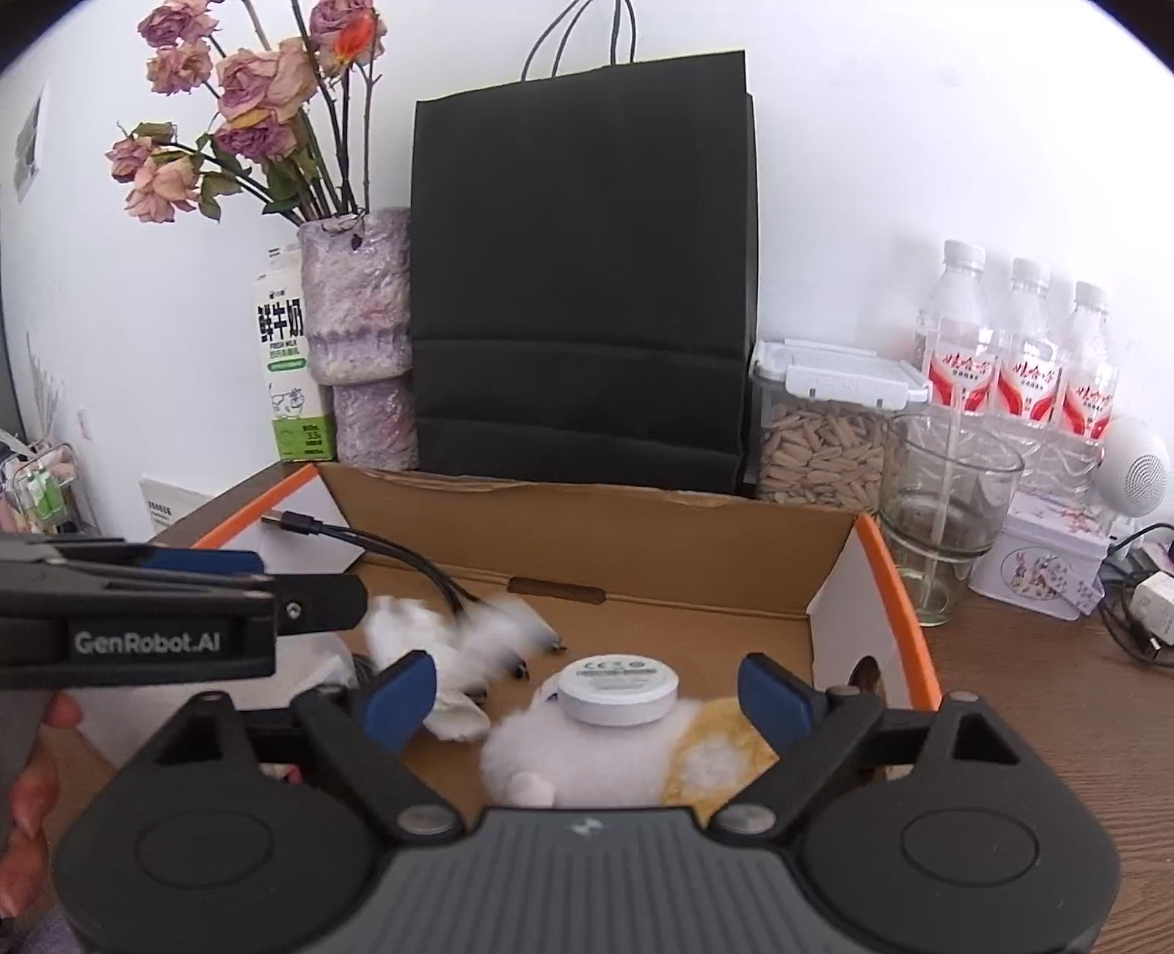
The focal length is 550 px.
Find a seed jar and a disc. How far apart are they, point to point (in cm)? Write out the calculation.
Seed jar: at (821, 456), depth ≈ 33.0 cm
Disc: at (616, 687), depth ≈ 17.5 cm
Offset across the image ≈ 17.3 cm
Depth offset = 33.0 − 17.5 = 15.5 cm
Total distance = √(offset across the image² + depth offset²) = √(17.3² + 15.5²) = 23.2 cm
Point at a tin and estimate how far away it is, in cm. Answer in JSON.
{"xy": [1042, 566], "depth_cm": 27.1}
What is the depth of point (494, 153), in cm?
31.4
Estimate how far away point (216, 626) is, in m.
0.10
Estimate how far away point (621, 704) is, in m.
0.17
